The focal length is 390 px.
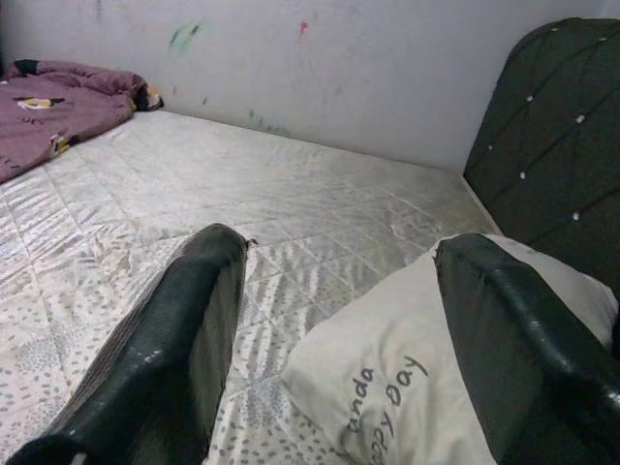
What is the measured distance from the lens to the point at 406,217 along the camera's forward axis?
1.084m

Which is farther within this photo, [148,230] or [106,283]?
[148,230]

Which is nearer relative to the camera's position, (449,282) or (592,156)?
(449,282)

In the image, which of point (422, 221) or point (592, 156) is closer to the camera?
point (592, 156)

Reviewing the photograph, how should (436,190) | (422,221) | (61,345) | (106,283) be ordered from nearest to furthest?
1. (61,345)
2. (106,283)
3. (422,221)
4. (436,190)

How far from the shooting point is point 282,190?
109.5cm

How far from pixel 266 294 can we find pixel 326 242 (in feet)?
0.781

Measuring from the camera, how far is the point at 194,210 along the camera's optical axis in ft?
2.998

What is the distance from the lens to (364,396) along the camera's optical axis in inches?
16.94

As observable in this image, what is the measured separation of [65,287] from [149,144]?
0.674 m

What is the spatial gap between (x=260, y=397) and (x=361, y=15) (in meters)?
1.250

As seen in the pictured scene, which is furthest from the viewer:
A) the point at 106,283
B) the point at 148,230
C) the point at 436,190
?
the point at 436,190

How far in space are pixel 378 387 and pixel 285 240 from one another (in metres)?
0.485

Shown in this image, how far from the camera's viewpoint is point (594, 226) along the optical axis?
0.774 meters

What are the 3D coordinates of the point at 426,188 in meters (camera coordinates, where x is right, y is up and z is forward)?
(0.388, 0.137, 1.306)

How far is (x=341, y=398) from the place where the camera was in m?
0.442

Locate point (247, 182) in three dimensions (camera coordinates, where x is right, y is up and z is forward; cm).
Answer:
(-17.2, 13.1, 109.7)

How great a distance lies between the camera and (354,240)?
92.9cm

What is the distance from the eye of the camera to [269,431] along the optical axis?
1.596 feet

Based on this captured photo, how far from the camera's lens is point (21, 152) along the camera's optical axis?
3.156 feet

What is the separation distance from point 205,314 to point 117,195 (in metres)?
0.955

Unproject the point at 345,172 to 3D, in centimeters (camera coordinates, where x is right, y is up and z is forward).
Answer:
(11.7, 18.6, 129.2)

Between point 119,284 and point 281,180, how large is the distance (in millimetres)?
586
